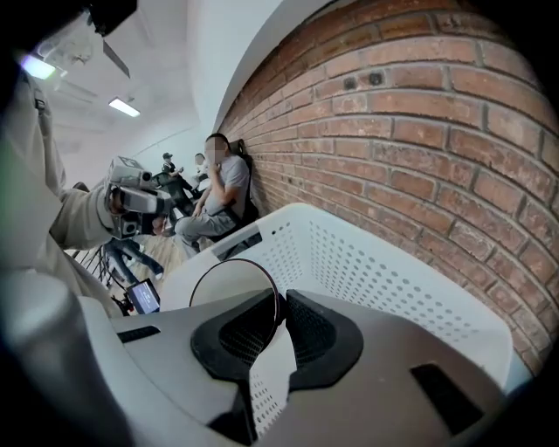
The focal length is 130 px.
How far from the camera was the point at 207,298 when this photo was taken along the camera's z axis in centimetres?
11.5

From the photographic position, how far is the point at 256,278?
0.113 metres

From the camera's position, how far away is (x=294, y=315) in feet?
0.292

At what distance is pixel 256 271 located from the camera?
112 mm

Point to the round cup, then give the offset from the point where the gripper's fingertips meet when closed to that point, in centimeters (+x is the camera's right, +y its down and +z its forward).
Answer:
(231, 287), offset (-4.0, 1.0, 1.2)

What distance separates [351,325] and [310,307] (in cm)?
2.8

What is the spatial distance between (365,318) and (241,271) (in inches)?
4.06

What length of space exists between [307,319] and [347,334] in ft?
0.114

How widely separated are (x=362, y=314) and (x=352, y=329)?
0.051 ft

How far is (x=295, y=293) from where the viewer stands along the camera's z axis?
3.70 inches

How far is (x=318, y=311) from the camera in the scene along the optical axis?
68 millimetres

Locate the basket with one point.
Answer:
(375, 271)

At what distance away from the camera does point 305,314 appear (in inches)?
3.02

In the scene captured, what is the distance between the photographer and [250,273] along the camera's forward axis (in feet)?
0.376

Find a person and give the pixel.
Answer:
[222,189]

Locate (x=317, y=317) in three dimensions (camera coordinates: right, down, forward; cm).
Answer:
(2.2, 5.5, 6.6)

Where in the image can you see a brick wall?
[420,131]

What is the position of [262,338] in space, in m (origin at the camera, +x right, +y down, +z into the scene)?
(-0.013, 0.084, 0.078)
